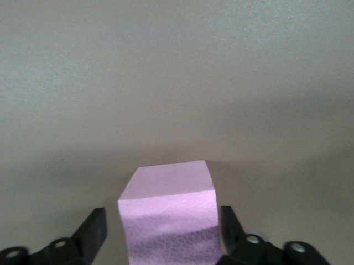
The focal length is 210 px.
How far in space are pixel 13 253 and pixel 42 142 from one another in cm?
10.3

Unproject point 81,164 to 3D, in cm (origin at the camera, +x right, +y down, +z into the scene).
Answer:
(-8.2, 2.6, 18.0)

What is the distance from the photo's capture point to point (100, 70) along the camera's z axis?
0.541 feet

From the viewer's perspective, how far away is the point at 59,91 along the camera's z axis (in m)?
0.170

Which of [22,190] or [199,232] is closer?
[199,232]

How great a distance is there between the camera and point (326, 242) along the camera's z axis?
0.192 meters

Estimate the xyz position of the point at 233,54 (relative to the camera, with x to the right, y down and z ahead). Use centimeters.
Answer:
(4.3, -6.1, 16.6)

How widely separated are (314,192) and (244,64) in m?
0.126

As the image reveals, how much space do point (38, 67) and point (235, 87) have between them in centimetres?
15.7

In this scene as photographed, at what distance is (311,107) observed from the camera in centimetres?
17.2

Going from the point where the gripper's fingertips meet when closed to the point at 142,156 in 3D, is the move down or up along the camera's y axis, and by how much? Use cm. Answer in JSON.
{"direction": "up", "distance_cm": 4.0}

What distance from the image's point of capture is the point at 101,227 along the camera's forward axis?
0.459 feet

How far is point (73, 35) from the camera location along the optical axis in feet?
0.531

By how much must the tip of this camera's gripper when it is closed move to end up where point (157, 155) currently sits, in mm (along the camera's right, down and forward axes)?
(-6, -42, 12)

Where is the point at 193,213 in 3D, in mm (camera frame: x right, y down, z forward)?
(9, 46, 122)

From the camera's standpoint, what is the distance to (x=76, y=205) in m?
0.187

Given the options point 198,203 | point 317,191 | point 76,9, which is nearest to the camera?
point 198,203

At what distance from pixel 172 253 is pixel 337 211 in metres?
0.156

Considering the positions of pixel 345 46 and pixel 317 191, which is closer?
pixel 345 46

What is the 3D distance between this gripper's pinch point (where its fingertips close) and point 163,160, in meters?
0.040

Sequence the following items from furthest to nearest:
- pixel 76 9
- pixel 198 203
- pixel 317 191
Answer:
1. pixel 317 191
2. pixel 76 9
3. pixel 198 203

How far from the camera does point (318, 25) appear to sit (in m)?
0.161

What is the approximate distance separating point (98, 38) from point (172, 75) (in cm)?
6.2

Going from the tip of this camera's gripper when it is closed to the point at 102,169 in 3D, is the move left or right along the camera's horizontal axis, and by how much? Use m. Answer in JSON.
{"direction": "left", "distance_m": 0.053}

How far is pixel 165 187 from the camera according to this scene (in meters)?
0.134

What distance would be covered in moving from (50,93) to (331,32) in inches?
8.84

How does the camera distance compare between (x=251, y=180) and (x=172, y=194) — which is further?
(x=251, y=180)
